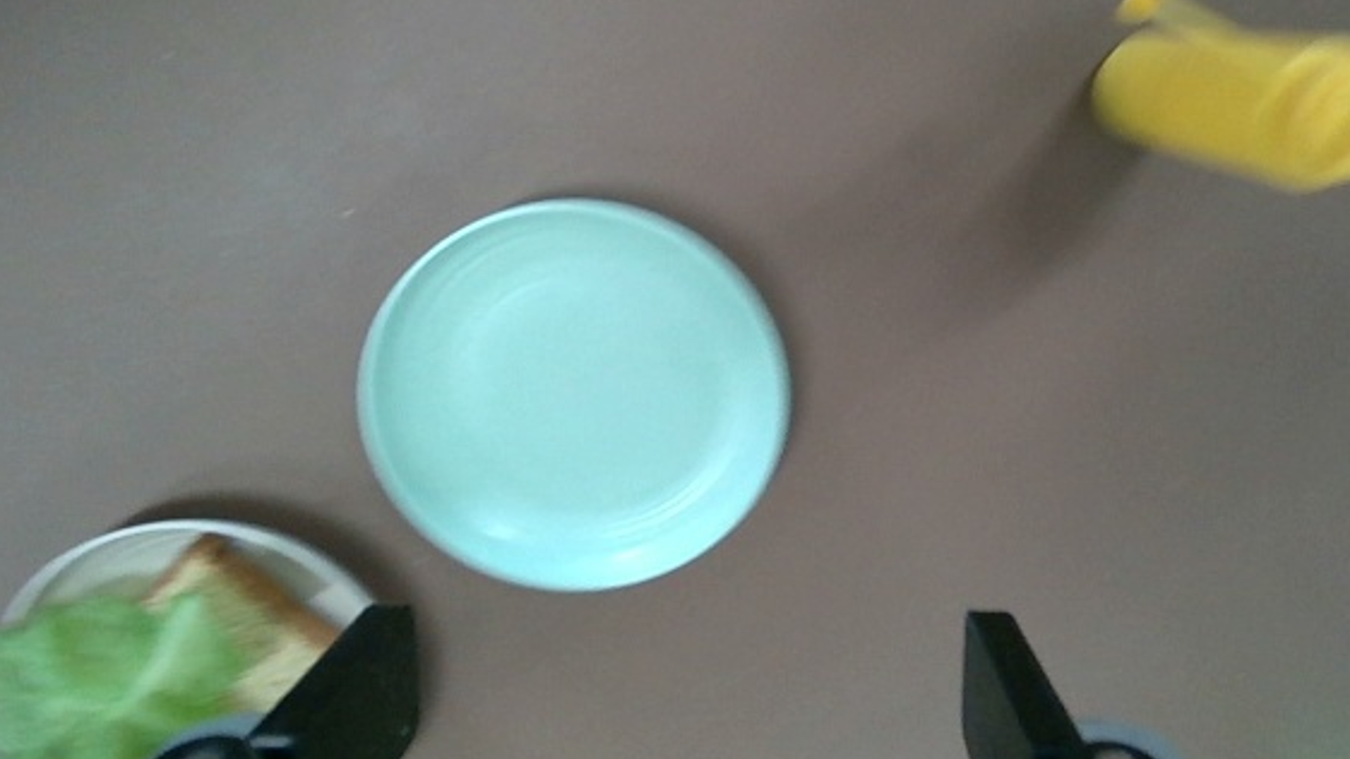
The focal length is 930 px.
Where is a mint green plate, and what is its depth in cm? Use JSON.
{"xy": [572, 390], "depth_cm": 46.4}
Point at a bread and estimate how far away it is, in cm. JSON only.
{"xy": [263, 618], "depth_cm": 47.1}
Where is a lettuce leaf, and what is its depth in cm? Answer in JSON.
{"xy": [97, 678], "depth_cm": 46.8}
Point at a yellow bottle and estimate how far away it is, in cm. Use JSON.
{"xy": [1288, 109], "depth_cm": 30.4}
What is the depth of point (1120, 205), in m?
0.459
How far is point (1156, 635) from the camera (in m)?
0.535
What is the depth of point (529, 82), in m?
0.425
